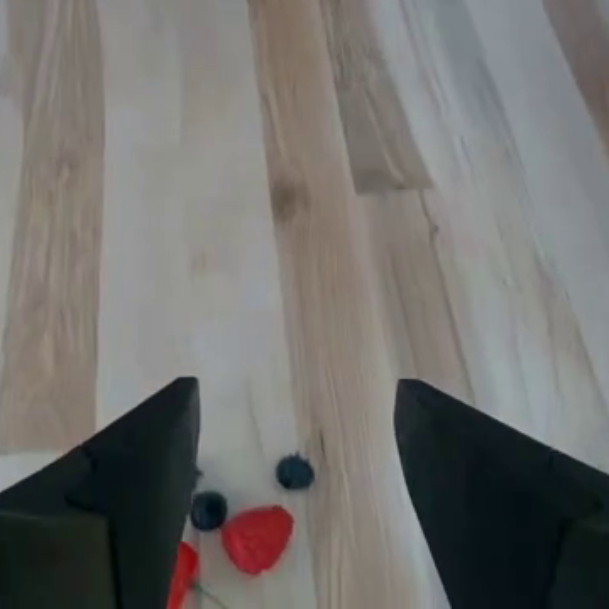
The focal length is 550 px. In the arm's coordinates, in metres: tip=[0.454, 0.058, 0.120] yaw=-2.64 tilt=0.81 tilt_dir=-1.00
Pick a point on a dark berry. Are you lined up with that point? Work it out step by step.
Dark berry: pixel (296, 474)
Spot straight below the gripper: (295, 483)
Gap right in the picture ≈ 0.001 m
Gap up in the picture ≈ 0.003 m
Picture right, in the arm's axes = (cos(yaw), sin(yaw)) = (cos(-2.64), sin(-2.64)) = (-0.877, -0.481)
Picture up, in the arm's axes = (-sin(yaw), cos(yaw)) = (0.481, -0.877)
Move = gap right × picture right + gap up × picture up = 0.001 × (-0.877, -0.481) + 0.003 × (0.481, -0.877) = (0.001, -0.003) m
Goal = tip + move = (0.454, 0.058) + (0.001, -0.003) = (0.455, 0.055) m
Length of the move = √(0.001² + (-0.003)²) = 0.003 m
Lined up (within 0.02 m)? 0.003 < 0.02, so yes
